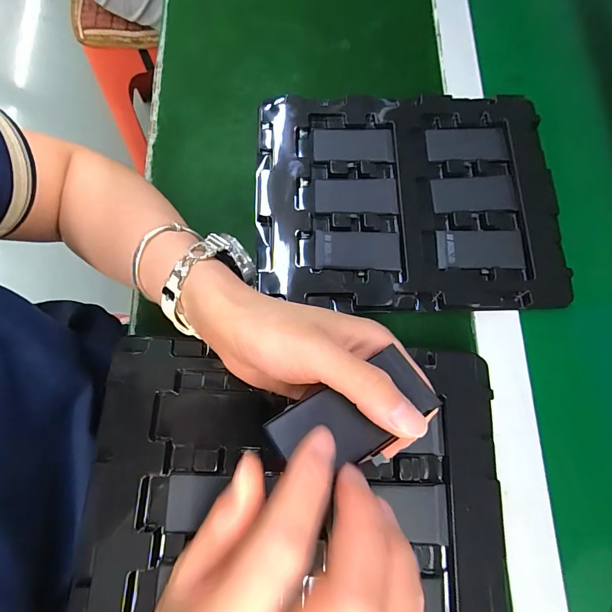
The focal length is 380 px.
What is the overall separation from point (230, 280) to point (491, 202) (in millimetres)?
265

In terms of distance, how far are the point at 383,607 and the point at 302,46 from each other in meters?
0.467

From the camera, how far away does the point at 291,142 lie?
1.175 feet

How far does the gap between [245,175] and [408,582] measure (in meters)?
0.338

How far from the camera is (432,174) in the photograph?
0.359 meters

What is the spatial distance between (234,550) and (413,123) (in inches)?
14.94

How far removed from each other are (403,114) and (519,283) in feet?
0.649

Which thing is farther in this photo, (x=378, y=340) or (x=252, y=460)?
(x=378, y=340)

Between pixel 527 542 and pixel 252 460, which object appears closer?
pixel 252 460

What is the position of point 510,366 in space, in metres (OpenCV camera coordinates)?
(0.177, 0.052, 0.324)

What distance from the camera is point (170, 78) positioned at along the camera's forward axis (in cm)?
40.3

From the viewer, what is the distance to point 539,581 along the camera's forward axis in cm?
27.7

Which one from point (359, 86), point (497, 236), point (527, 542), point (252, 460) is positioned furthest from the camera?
point (359, 86)

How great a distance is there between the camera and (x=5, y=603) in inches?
7.61

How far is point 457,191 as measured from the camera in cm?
35.3

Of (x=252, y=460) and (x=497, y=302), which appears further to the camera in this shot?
(x=497, y=302)

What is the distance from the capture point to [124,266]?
291mm

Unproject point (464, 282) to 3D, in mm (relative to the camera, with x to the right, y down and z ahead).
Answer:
(139, -21, 329)

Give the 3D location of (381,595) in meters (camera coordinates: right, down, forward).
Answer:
(0.024, 0.091, 0.118)

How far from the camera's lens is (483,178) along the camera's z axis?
0.358 metres

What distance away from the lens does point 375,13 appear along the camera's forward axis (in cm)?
52.6

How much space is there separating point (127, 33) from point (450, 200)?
2.512ft

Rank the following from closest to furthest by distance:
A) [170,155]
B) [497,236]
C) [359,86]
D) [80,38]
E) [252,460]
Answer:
[252,460], [497,236], [170,155], [359,86], [80,38]
